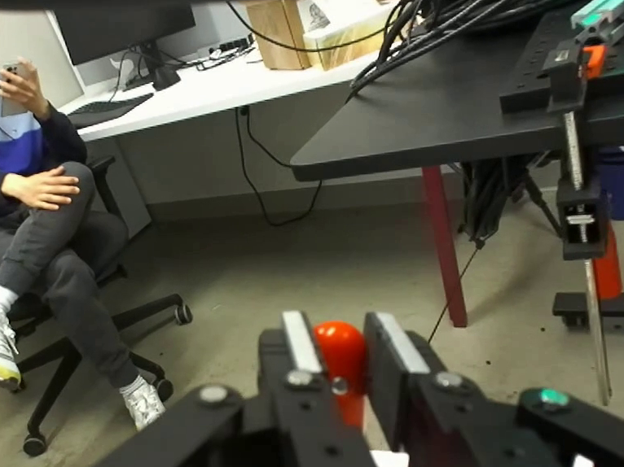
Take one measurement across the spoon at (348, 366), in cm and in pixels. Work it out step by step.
Real size ≈ 2.6 cm
Edges: (333, 320), (363, 407)
Size in pixels = √((363 - 333)² + (407 - 320)²) = 92 px
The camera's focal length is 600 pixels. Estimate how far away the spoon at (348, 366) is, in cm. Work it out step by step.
Depth = focal length × real size / size in pixels = 600 × 2.6 / 92 = 17.0 cm
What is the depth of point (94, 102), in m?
2.493
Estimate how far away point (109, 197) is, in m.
2.014
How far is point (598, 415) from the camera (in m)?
0.118
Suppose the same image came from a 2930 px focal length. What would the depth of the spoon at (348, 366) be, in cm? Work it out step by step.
Depth = focal length × real size / size in pixels = 2930 × 2.6 / 92 = 82.8 cm
